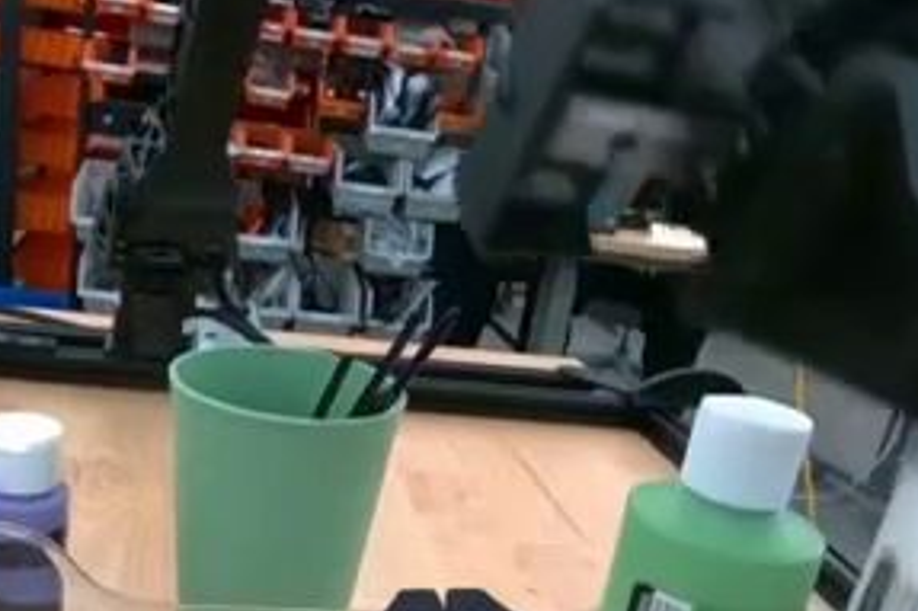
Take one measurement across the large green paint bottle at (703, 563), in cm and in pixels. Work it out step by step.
Physical span ≈ 4.6 cm
Edges: (621, 536), (809, 599)
Apparent span = √((809 − 621)² + (599 − 536)²) = 198 px
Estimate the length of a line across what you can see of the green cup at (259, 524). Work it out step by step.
Physical span ≈ 6.8 cm
Edges: (177, 524), (369, 524)
Apparent span = 369 − 177 = 192 px
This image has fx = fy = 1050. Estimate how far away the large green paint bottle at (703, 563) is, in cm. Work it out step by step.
Depth = focal length × physical span / apparent span = 1050 × 4.6 / 198 = 24.4 cm
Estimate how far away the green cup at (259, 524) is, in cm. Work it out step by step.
Depth = focal length × physical span / apparent span = 1050 × 6.8 / 192 = 37.2 cm
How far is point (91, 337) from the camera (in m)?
0.75
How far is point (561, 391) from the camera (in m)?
0.79
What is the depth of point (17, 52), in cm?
237.2
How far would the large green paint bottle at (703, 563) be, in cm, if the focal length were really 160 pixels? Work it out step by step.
Depth = focal length × physical span / apparent span = 160 × 4.6 / 198 = 3.7 cm
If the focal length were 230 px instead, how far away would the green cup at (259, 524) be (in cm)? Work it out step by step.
Depth = focal length × physical span / apparent span = 230 × 6.8 / 192 = 8.1 cm
